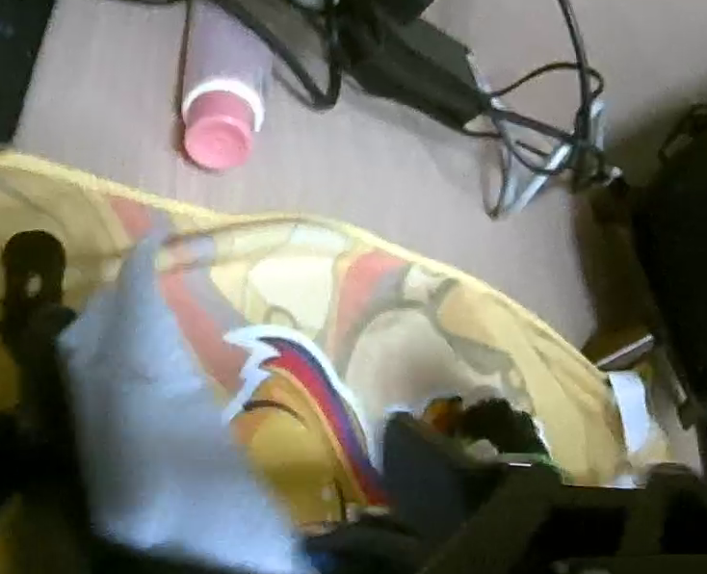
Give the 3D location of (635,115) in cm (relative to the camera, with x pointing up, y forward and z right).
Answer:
(14.1, 58.4, 24.8)

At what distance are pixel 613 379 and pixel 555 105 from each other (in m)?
0.219

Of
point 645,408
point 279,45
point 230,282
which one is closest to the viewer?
point 230,282

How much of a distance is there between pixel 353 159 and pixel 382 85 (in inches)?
2.69

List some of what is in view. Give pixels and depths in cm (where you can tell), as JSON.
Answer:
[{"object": "pink cap", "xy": [221, 114], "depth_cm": 27.0}, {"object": "white crumpled tissue", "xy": [161, 431]}]

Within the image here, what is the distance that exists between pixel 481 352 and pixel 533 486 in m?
0.290

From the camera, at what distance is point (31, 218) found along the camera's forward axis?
0.219 metres

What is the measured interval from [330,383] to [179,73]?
15.0 cm

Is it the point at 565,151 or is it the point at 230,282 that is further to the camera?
the point at 565,151

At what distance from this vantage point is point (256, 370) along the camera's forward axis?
26.9 centimetres

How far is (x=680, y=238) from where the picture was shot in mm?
459

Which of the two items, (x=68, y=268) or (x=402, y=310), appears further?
(x=402, y=310)

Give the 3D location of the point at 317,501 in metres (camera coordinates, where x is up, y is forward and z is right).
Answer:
(-0.080, 0.266, -0.012)

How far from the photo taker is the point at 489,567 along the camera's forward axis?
78mm

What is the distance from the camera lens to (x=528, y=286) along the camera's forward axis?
0.473 meters

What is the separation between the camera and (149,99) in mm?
287

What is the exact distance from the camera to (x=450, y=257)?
1.360 feet

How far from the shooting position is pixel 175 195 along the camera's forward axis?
0.277m
